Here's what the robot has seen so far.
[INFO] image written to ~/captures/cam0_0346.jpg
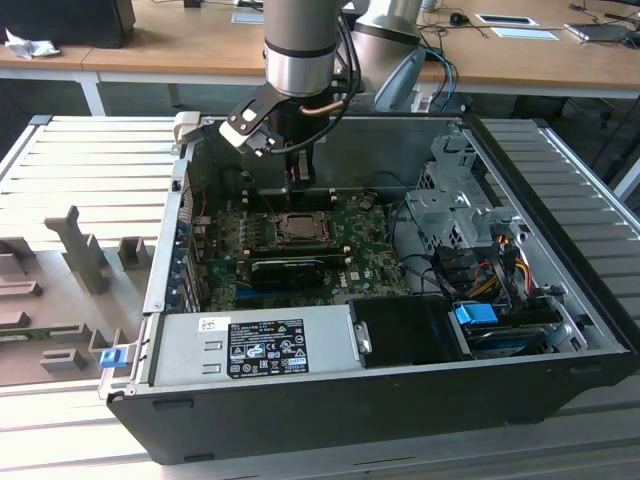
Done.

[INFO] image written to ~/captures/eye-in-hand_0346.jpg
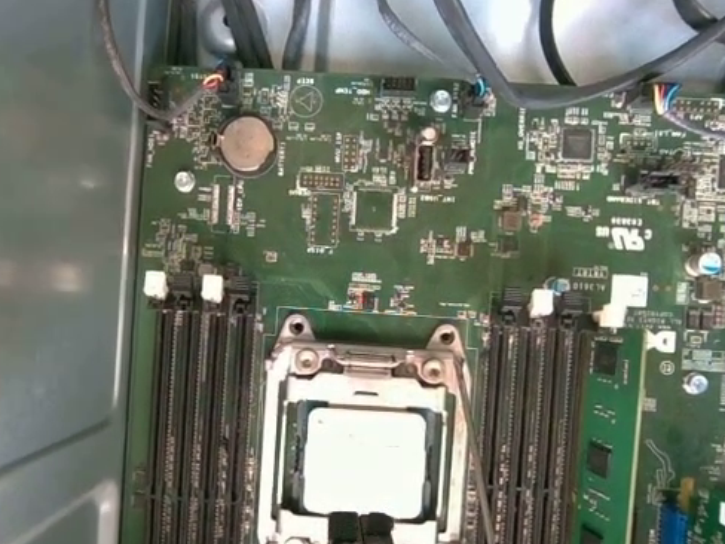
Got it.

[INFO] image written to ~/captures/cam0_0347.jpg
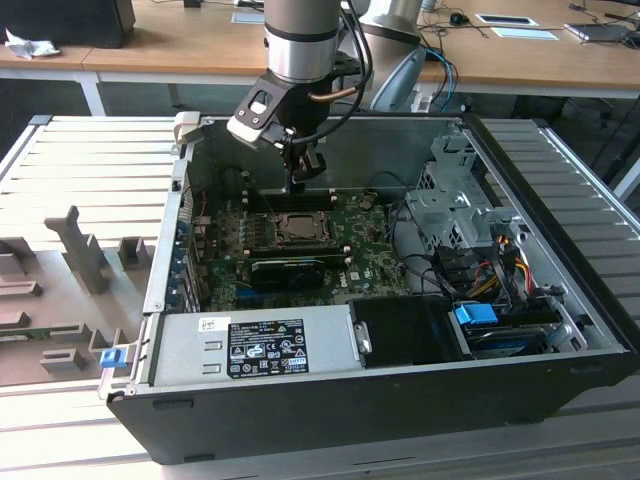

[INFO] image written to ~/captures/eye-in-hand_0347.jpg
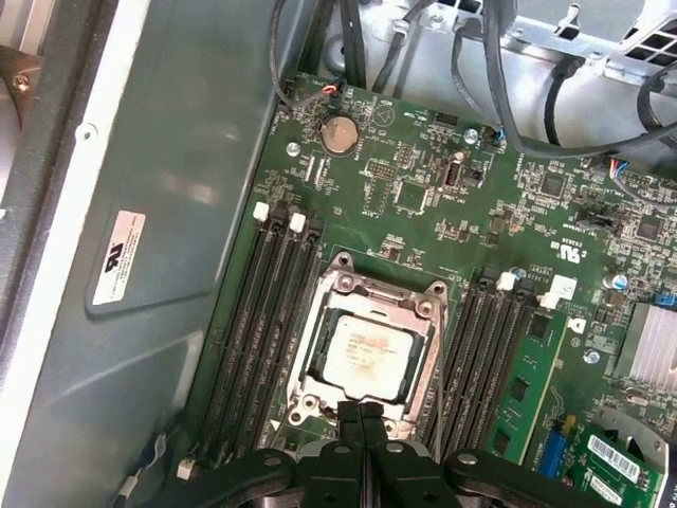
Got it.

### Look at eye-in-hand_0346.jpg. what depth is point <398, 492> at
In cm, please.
~20.8 centimeters

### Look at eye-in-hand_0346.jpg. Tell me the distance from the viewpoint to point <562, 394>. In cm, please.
~21.7 centimeters

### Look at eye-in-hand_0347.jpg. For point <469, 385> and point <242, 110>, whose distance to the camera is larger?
point <469, 385>

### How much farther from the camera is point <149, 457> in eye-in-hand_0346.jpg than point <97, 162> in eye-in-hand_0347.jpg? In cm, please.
11.9 centimeters

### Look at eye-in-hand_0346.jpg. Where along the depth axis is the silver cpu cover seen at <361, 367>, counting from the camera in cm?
~21.3 centimeters

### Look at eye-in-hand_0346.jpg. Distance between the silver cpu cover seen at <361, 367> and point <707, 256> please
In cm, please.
~12.9 centimeters

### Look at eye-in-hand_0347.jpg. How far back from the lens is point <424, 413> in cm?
~23.6 centimeters

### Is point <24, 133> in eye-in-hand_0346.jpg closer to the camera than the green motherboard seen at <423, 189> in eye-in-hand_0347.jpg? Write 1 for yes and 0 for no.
1

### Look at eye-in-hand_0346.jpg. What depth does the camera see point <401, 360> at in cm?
~21.4 centimeters

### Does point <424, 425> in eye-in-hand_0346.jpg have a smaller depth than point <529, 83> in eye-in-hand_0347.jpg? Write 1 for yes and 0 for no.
1

